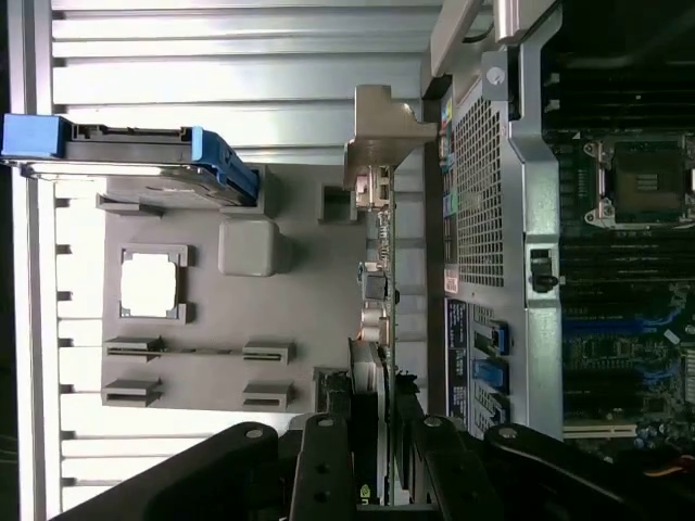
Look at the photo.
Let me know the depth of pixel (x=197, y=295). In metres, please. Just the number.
0.355
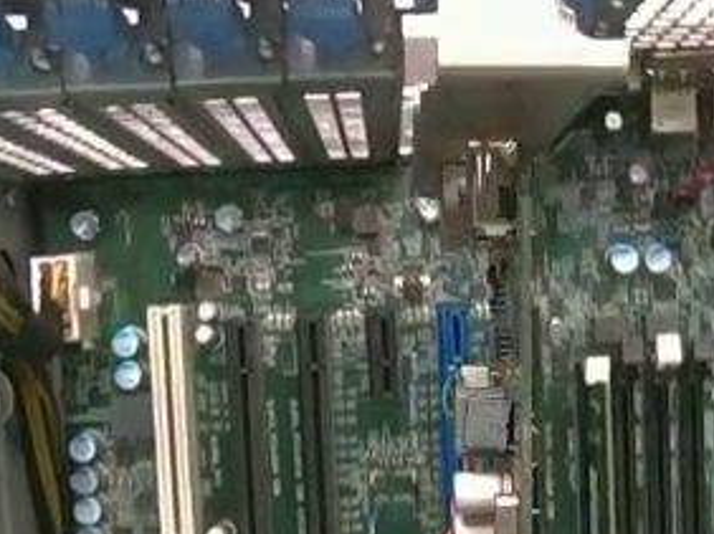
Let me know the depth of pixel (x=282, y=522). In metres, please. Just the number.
0.290
